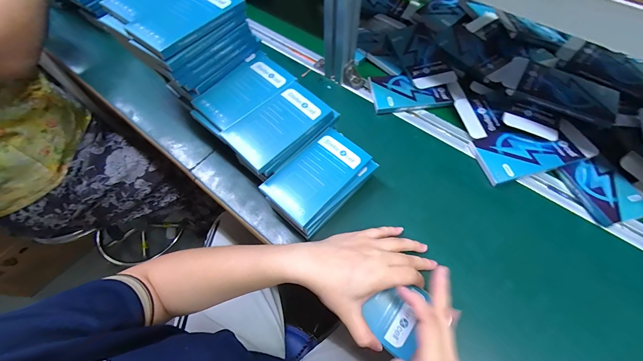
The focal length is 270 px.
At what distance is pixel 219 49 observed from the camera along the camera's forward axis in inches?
14.50

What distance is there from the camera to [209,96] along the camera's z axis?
37.9 cm

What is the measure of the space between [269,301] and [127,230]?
714 mm

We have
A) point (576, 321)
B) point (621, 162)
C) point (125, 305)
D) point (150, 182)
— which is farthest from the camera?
point (150, 182)

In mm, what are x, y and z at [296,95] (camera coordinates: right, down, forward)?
(-34, -118, 375)

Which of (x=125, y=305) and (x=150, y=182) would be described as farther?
(x=150, y=182)

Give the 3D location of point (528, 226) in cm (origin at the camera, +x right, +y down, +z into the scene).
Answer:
(27.4, 6.1, 35.9)

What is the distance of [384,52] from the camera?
0.514 m

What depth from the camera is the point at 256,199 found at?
38.6 centimetres

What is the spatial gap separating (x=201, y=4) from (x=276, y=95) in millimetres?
166

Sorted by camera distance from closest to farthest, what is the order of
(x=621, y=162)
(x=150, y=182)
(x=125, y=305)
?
(x=125, y=305), (x=621, y=162), (x=150, y=182)

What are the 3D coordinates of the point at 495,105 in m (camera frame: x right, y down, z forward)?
(0.282, -0.121, 0.439)

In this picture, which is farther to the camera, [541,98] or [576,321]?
[541,98]

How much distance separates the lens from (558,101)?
1.326 feet

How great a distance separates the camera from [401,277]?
293 millimetres

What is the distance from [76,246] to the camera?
868 mm

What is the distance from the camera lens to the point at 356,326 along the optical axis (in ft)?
0.917

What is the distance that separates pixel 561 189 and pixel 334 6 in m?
0.418

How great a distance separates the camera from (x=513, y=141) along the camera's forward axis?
1.335ft

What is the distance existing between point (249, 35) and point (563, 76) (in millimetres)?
484

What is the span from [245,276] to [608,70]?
0.620m

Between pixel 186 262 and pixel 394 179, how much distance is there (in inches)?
11.73

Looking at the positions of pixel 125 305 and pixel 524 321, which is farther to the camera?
pixel 524 321
